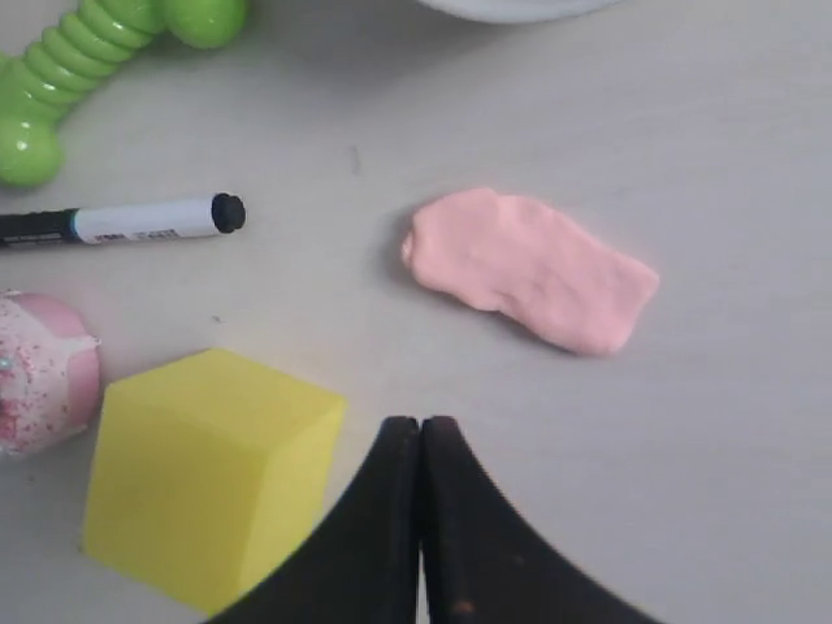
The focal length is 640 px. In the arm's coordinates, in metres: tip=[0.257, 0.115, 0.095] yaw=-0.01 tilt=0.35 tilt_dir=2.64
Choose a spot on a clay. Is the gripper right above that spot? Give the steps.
Clay: at (507, 254)
Going straight down, the gripper lands at: (509, 326)
Offset right in the picture ≈ -0.001 m
Offset up in the picture ≈ 0.027 m
Picture right, in the arm's axes = (cos(yaw), sin(yaw)) = (cos(-0.01), sin(-0.01)) = (1.000, -0.010)
Picture up, in the arm's axes = (-sin(yaw), cos(yaw)) = (0.010, 1.000)
Move = offset right × picture right + offset up × picture up = -0.001 × (1.000, -0.010) + 0.027 × (0.010, 1.000) = (-0.001, 0.027) m
New position = tip + move = (0.257, 0.115) + (-0.001, 0.027) = (0.256, 0.142) m
Length of the move = √((-0.001)² + 0.027²) = 0.027 m
Lined up (within 0.02 m)? 0.027 ≥ 0.02, so no
